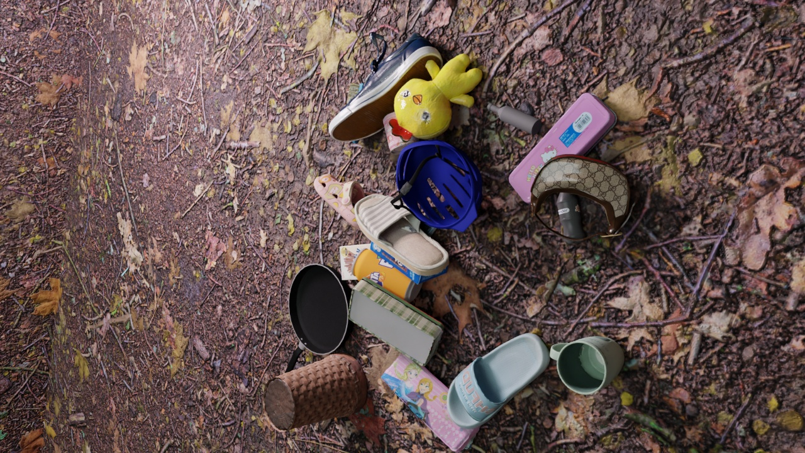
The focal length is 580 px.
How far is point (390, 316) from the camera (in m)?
1.178
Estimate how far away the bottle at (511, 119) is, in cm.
107.0
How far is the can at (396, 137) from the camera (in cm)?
122.6
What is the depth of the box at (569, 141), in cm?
100.8
